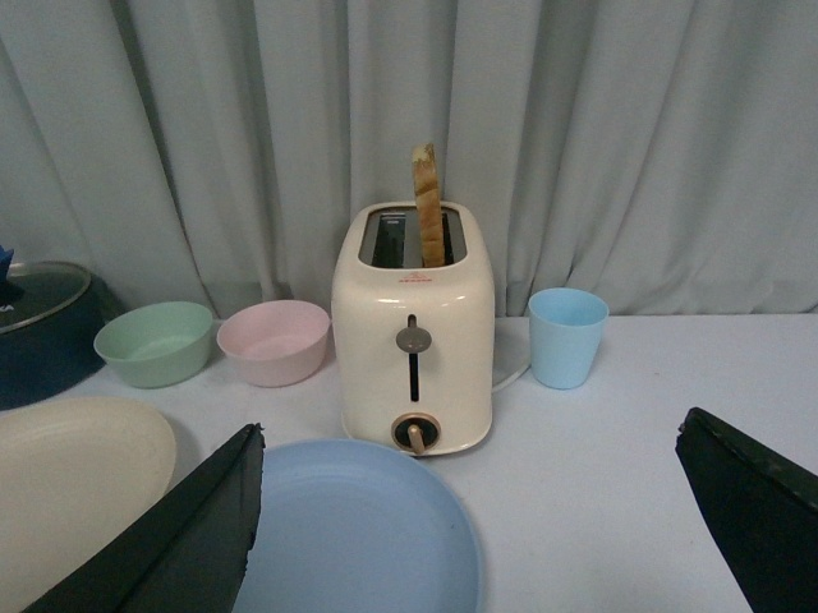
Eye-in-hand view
The cream plate @ (x=86, y=462) lies ahead of the gripper tips, along the gripper axis, by 9in.
The toaster @ (x=413, y=326) lies ahead of the gripper tips, along the gripper axis, by 9in.
The light blue plate @ (x=364, y=533) lies ahead of the gripper tips, along the gripper axis, by 6in.
